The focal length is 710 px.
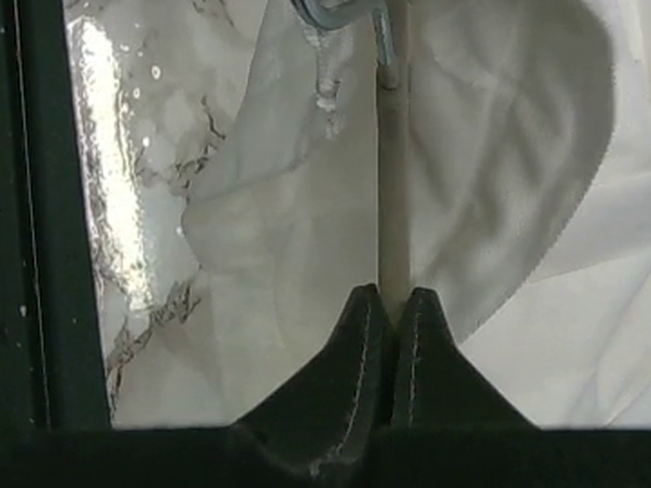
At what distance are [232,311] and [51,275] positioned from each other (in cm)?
8.6

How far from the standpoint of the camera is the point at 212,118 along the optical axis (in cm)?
35.7

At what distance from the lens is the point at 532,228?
0.175 meters

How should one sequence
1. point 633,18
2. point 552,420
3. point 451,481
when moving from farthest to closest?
point 633,18 → point 552,420 → point 451,481

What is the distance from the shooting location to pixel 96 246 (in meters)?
0.346

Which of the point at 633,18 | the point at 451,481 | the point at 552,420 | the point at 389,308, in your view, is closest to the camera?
the point at 451,481

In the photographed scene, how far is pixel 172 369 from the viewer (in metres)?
0.336

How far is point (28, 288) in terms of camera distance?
0.346 meters

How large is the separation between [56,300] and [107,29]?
5.29 inches

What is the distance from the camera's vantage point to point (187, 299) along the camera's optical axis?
1.121 ft

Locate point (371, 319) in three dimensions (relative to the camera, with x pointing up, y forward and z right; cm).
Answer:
(-1.3, 12.4, 0.8)

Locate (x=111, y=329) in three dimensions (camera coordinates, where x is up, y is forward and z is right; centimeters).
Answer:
(-3.8, 33.9, -9.5)

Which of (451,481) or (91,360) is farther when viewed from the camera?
(91,360)

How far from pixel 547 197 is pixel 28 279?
259mm

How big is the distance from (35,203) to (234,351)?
4.64 inches

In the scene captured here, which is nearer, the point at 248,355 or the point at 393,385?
the point at 393,385

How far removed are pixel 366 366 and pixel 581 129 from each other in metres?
0.094

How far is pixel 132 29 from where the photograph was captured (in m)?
0.365

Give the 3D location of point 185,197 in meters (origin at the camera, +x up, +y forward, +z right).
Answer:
(0.022, 0.350, -0.065)

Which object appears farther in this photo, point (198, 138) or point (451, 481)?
point (198, 138)

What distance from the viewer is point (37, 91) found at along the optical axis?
36.3 cm

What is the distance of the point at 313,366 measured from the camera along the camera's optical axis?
10.2 cm

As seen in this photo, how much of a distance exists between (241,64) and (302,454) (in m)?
0.315
